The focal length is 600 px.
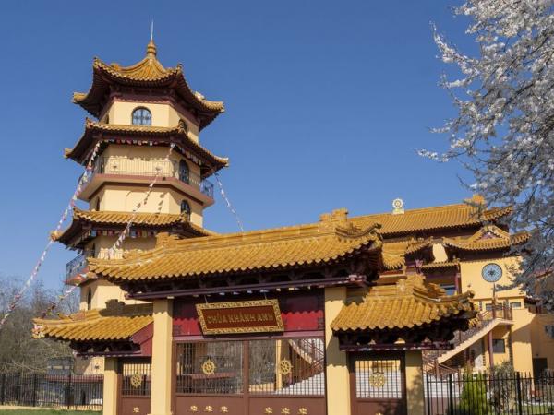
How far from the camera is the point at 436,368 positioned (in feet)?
75.1

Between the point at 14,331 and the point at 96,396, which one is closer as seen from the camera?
the point at 96,396

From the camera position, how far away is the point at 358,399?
1315 centimetres

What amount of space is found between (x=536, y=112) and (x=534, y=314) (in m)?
27.9

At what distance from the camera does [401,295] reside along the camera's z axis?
1352 centimetres

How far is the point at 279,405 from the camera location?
45.8ft

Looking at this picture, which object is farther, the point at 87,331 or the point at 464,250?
the point at 464,250

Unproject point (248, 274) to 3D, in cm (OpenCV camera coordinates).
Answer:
(-67, 159, 1423)

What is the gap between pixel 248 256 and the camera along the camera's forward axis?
14.8m

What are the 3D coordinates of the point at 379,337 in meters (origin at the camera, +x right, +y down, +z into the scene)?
(2.22, 2.82, 12.90)

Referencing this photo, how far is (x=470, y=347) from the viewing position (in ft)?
101

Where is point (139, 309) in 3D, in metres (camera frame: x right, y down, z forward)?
(-3.80, 2.83, 16.62)

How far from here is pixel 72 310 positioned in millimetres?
55776

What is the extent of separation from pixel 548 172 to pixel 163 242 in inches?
452

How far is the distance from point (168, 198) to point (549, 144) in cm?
2236

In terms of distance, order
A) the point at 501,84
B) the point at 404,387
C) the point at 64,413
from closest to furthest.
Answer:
the point at 501,84, the point at 404,387, the point at 64,413

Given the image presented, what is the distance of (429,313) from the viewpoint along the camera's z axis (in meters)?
12.4

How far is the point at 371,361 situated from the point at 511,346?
21.3 meters

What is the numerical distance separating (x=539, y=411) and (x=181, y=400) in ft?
40.1

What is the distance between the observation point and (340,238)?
1410 centimetres

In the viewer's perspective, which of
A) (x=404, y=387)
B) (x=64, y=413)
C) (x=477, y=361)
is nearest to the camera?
(x=404, y=387)

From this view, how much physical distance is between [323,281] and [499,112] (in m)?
6.63

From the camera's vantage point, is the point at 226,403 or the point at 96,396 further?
the point at 96,396
